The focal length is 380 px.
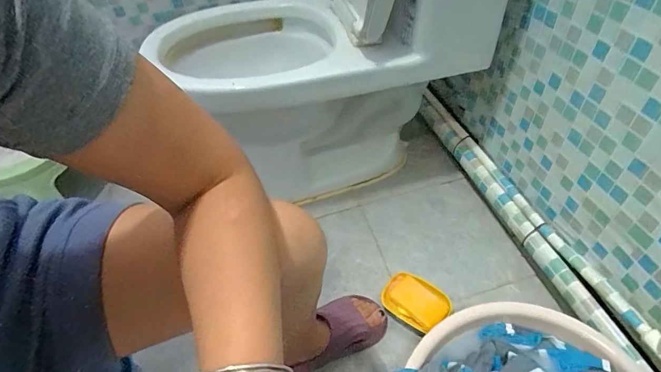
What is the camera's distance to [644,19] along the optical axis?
476 millimetres

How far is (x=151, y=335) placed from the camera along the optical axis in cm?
44.8

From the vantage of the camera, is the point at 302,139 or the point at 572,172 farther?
the point at 302,139

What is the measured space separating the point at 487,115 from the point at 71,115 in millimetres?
843

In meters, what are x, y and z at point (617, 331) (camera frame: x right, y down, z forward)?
(0.493, 0.250, 0.622)

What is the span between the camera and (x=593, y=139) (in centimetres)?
61.2

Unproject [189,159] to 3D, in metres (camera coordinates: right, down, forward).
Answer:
(-0.099, -0.019, 0.280)

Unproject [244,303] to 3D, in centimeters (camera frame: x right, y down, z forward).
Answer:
(-5.7, 7.8, 26.1)

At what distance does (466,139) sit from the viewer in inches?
37.40

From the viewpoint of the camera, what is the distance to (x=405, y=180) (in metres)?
0.99

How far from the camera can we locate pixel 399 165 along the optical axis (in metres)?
1.01

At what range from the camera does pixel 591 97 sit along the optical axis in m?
0.59

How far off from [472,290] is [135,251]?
0.64 meters

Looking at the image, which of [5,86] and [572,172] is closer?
[5,86]

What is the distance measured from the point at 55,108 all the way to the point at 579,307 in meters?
0.80

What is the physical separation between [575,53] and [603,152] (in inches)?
6.65

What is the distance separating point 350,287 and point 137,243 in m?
0.49

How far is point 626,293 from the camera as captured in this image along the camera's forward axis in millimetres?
611

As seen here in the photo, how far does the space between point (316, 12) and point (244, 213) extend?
27.51 inches

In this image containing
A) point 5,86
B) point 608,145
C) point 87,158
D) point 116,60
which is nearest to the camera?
point 5,86

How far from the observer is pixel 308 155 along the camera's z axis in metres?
0.99

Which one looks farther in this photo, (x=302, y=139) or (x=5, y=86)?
(x=302, y=139)

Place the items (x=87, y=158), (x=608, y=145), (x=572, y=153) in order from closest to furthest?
1. (x=87, y=158)
2. (x=608, y=145)
3. (x=572, y=153)
